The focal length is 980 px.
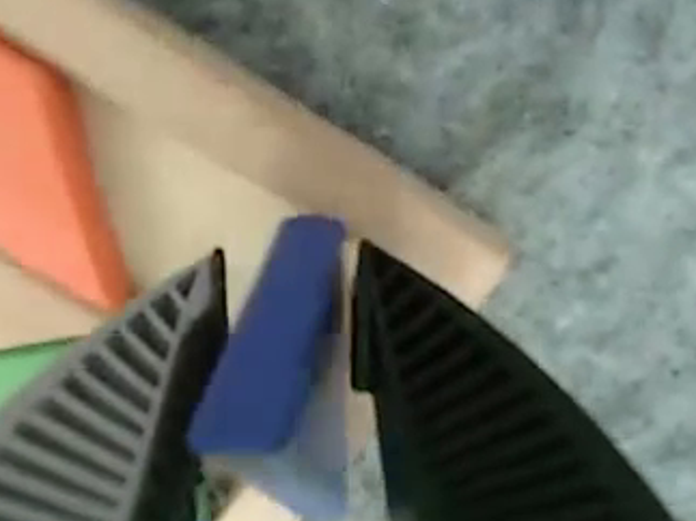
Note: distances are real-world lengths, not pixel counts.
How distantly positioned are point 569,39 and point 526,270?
33 mm

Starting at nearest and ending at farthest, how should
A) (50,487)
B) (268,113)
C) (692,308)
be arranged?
1. (50,487)
2. (268,113)
3. (692,308)

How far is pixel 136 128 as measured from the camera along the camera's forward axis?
0.407ft

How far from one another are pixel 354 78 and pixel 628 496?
63 millimetres

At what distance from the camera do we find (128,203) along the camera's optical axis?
0.130m

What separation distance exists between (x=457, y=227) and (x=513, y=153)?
0.013 m

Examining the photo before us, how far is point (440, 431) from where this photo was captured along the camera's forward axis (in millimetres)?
95

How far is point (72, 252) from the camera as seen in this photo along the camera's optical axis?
5.04 inches

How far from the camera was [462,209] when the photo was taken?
0.134 metres

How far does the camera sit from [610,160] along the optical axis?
13.2cm

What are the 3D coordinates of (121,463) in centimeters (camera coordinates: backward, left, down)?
(-9.0, 2.0, 1.8)

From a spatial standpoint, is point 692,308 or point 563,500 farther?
point 692,308

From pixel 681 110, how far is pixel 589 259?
24mm

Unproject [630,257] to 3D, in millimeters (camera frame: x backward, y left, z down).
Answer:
(-138, -39, -1)

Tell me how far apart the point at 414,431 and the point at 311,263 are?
1.08 inches

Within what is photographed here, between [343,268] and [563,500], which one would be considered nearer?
[563,500]

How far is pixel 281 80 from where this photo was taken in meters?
0.127

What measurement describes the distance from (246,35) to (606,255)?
0.190ft

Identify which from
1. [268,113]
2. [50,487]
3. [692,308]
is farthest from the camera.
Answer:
[692,308]

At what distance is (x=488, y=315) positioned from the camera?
0.143m

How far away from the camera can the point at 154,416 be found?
0.312ft

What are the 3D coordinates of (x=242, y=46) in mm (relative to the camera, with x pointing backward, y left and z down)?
(-125, 14, -28)

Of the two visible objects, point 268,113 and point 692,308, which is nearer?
point 268,113
